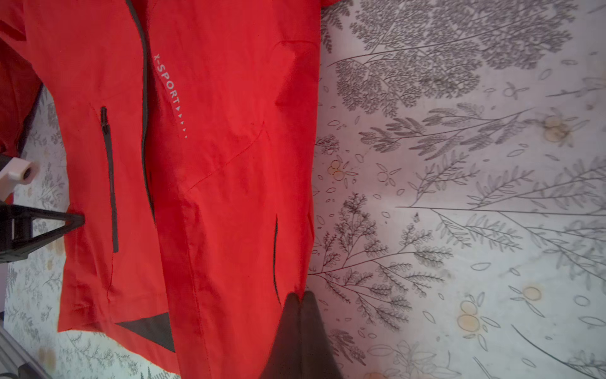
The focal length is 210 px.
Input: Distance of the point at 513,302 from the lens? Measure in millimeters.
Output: About 143 millimeters from the camera.
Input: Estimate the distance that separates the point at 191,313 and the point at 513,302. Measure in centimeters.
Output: Straight line: 26.7 centimeters.
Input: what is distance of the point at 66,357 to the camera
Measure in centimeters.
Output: It's roughly 37.9 centimeters from the lens.
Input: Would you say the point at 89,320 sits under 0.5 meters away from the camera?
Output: yes
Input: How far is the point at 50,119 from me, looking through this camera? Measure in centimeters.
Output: Maybe 43.1 centimeters.
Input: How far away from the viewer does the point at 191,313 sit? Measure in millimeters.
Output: Roughly 214 millimeters.
